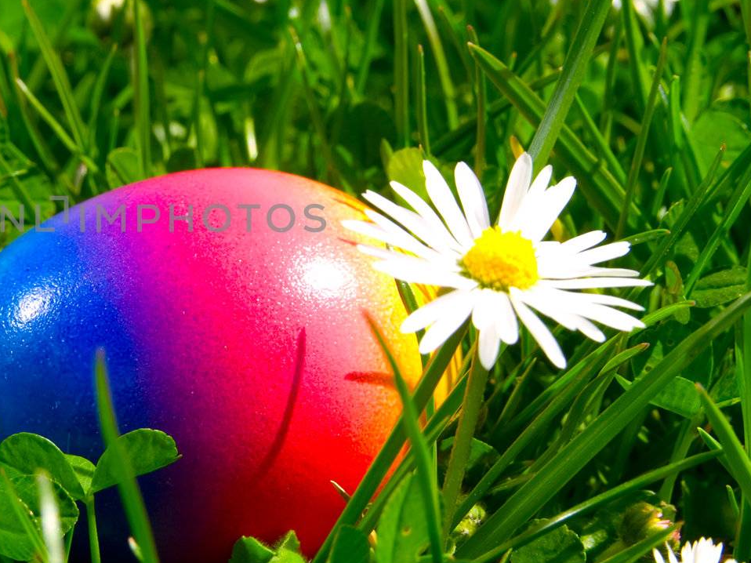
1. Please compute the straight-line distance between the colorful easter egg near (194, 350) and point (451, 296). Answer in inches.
roughly 1.2 in
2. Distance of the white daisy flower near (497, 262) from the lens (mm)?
roughly 182 mm
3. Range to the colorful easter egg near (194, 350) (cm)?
roughly 19.7 cm
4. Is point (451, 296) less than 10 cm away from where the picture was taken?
no
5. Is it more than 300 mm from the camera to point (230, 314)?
no
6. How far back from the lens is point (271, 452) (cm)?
roughly 19.5 cm
